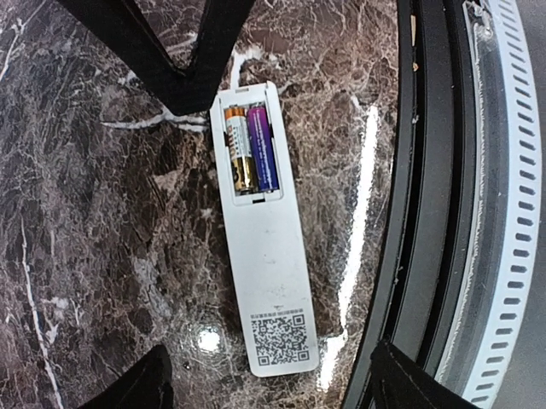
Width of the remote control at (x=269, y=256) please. 3.5 cm.
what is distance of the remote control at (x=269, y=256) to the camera 13.3 cm.
